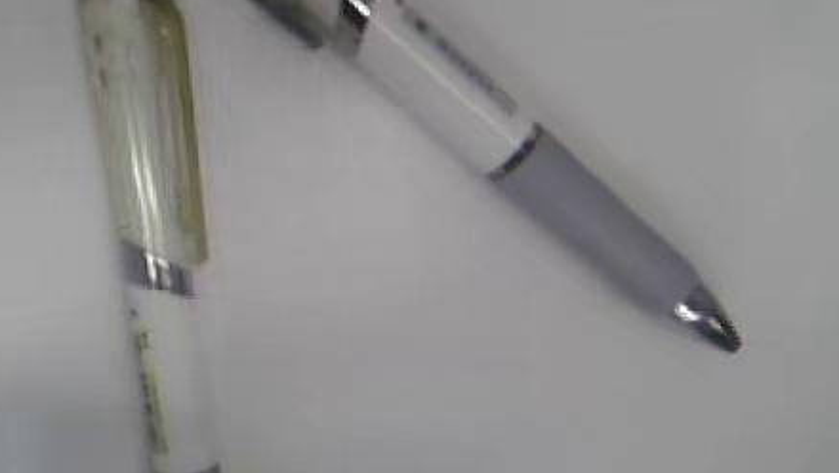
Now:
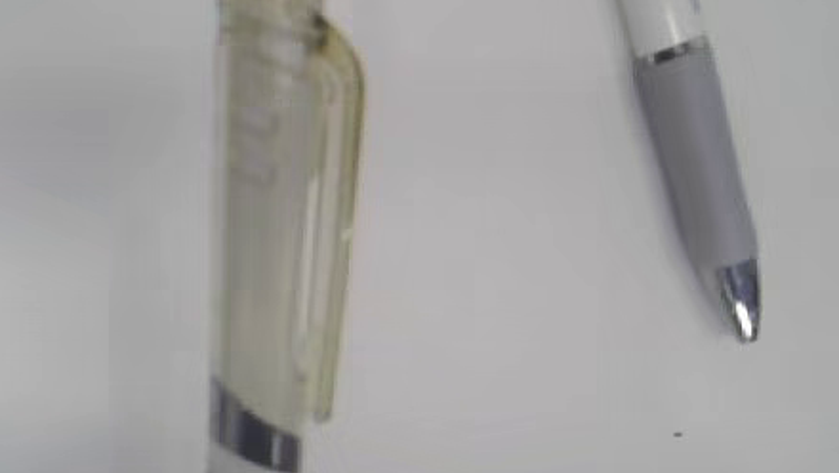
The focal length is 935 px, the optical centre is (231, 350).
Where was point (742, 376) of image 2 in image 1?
[637, 460]
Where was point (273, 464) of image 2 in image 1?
moved
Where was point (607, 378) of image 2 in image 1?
out of view
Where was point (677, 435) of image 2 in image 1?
out of view
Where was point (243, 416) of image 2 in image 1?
moved
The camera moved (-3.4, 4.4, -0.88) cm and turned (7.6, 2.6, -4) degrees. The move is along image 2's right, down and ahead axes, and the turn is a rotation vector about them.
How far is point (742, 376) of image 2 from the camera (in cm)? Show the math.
Match in image 1: (637, 460)
Lens distortion: small
With the camera's turn undone = (637, 460) rotated by (-7.6, -2.6, 4) degrees = (585, 612)
Parallax in y = 612 − 376 = 236 px
Pixels from centre = 612 − 350 = 262 px
Depth = (focal length × move down − pixels from centre × move ahead) / parallax = (935 × 4.4 − 262 × (-0.88)) / 236 = (4114 − (-230.56)) / 236 = 4344.56 / 236 = 18.4 cm
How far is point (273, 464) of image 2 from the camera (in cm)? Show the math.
Match in image 1: it moved, so can't triangulate
Depth by eye ≈ 10.3 cm
